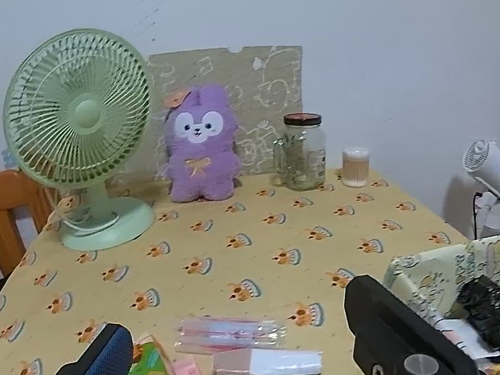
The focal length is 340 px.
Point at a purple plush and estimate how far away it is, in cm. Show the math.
Position in the image: (203, 144)
Endpoints: (166, 144), (234, 141)
Apparent span = sqrt((234 - 166)^2 + (144 - 141)^2) = 68 px
True span ≈ 13.0 cm
Distance = focal length * true span / apparent span = 340 * 13.0 / 68 = 65.0 cm
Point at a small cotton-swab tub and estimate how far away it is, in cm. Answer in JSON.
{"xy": [355, 168], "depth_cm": 66.6}
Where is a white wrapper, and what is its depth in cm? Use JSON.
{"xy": [267, 364], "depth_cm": 27.7}
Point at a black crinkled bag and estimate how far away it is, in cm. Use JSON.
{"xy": [498, 319], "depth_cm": 24.2}
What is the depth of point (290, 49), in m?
0.653
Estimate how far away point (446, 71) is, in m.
0.736
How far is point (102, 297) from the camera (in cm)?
38.7
